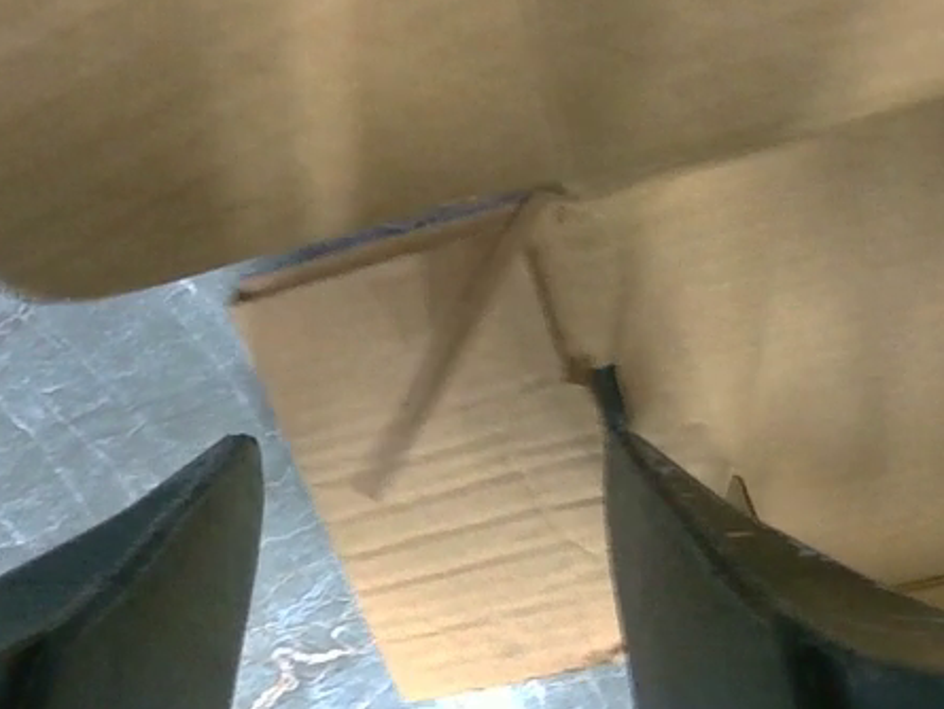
Does the cardboard seen at (211, 43) lie on the left-hand or right-hand side of the gripper? Answer: left
Along the gripper's pointing direction, how far is the fingertip plane from the cardboard seen at (211, 43)? Answer: 30 mm
